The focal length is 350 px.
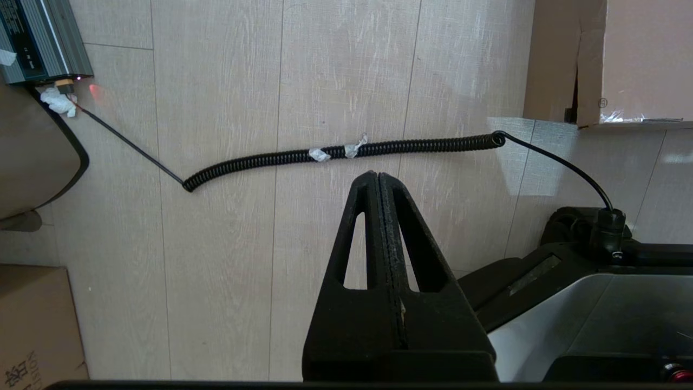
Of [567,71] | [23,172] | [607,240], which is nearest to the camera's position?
[607,240]

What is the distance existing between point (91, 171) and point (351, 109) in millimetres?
466

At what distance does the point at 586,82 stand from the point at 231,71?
486 millimetres

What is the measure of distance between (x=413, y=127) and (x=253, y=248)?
34.8cm

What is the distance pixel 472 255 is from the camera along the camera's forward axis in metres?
0.610

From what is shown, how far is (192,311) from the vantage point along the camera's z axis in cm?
66.8

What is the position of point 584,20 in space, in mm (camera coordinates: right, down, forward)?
(275, -204, 394)

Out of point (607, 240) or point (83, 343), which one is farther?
point (83, 343)

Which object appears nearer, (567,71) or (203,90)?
(567,71)

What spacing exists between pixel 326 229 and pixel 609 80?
43.6cm

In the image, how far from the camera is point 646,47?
14.14 inches

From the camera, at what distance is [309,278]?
64.0cm

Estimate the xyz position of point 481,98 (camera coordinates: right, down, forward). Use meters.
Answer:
(0.215, -0.159, 0.548)

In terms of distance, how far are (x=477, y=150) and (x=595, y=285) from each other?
286 millimetres

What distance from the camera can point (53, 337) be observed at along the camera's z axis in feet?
2.075

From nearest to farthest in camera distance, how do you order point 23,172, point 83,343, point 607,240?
point 607,240 < point 23,172 < point 83,343

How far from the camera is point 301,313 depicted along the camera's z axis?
25.88 inches

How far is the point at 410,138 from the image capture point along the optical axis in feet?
1.867

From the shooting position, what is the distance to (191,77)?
0.560 meters

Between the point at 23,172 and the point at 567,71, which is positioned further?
the point at 23,172

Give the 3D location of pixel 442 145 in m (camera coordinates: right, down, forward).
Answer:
(0.149, -0.082, 0.537)

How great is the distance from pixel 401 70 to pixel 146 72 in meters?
0.408

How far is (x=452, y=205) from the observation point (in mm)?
590
